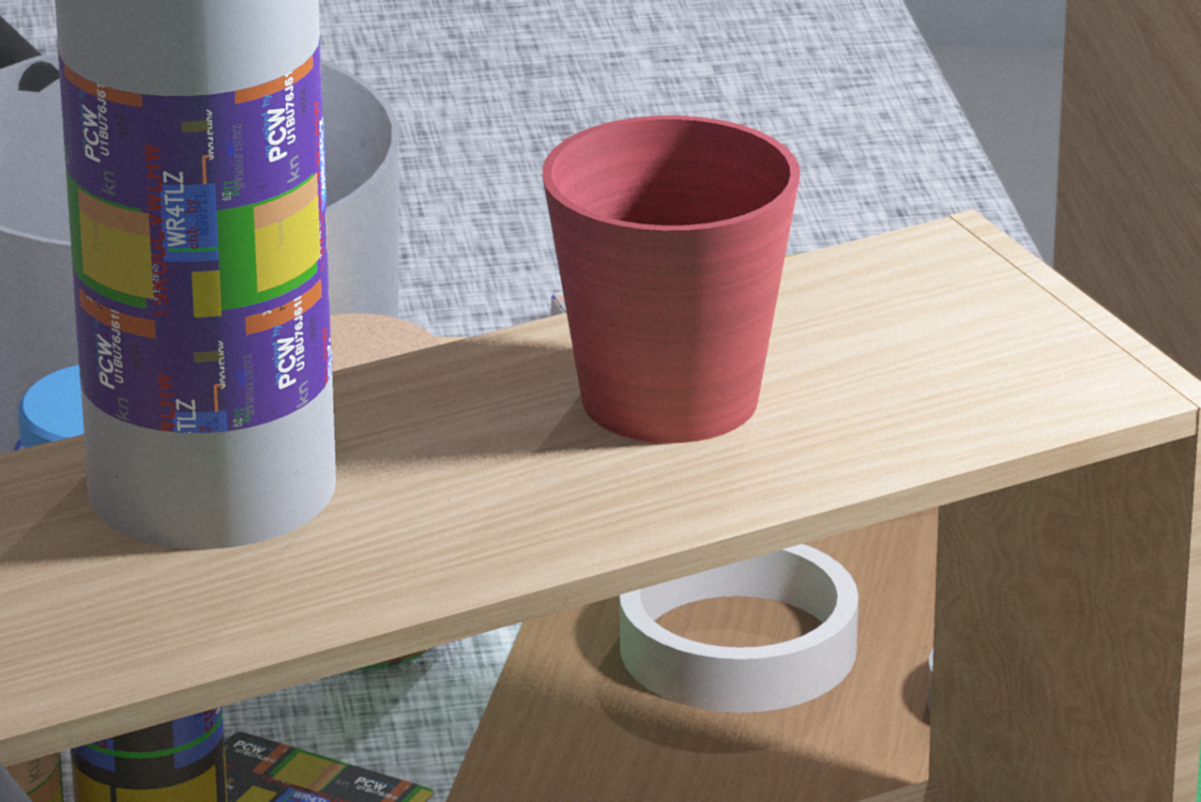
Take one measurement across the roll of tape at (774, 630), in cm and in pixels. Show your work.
True span ≈ 9.0 cm
Opposite edges: (630, 671), (857, 608)
Span in pixels = √((857 - 630)² + (671 - 608)²) = 236 px
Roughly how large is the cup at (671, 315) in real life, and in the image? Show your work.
True span ≈ 10.5 cm
Opposite edges: (671, 115), (671, 442)
Span in pixels = 442 - 115 = 327 px
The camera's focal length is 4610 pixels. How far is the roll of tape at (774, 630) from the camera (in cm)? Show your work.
Distance from the camera = focal length · true span / span in pixels = 4610 · 9.0 / 236 = 175.8 cm
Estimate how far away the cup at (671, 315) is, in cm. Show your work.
Distance from the camera = focal length · true span / span in pixels = 4610 · 10.5 / 327 = 148.0 cm
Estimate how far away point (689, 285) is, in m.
1.398
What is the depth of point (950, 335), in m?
1.496
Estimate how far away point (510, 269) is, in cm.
205.5
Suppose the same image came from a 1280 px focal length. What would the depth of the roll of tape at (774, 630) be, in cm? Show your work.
Distance from the camera = focal length · true span / span in pixels = 1280 · 9.0 / 236 = 48.8 cm
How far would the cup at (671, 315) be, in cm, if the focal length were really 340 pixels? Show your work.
Distance from the camera = focal length · true span / span in pixels = 340 · 10.5 / 327 = 10.9 cm
